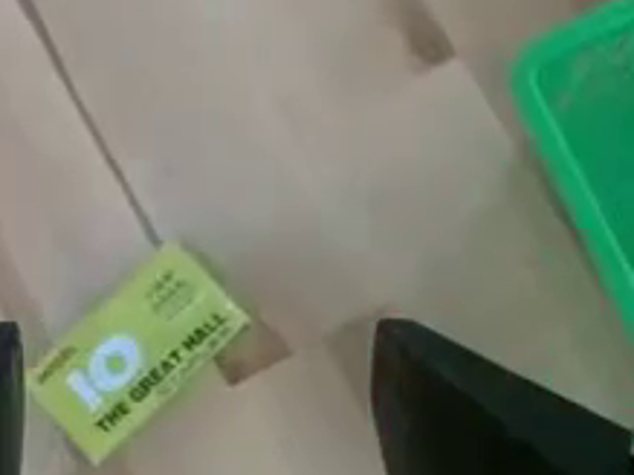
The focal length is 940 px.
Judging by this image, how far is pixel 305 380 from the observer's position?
23.2 cm

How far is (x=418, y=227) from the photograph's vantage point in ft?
0.769

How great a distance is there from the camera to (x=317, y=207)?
0.770 feet

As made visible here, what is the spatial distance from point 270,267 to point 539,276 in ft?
0.205

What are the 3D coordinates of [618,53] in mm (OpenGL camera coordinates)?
(60, 38, -208)

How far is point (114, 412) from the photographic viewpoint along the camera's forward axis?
22.1cm

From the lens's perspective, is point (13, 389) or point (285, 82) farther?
point (285, 82)

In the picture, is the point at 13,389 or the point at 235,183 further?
the point at 235,183

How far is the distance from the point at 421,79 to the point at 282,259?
5.5 centimetres

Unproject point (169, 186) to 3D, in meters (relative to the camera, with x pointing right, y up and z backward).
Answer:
(-0.037, 0.013, -0.235)

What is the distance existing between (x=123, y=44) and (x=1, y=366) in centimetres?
16.2

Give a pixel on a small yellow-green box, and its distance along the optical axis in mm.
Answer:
(137, 357), 221 mm

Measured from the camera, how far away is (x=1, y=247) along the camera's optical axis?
0.233 m

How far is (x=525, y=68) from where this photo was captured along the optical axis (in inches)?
7.03

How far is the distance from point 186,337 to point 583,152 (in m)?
0.101

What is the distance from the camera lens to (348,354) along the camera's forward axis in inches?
9.16

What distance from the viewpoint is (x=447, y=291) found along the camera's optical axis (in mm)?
234
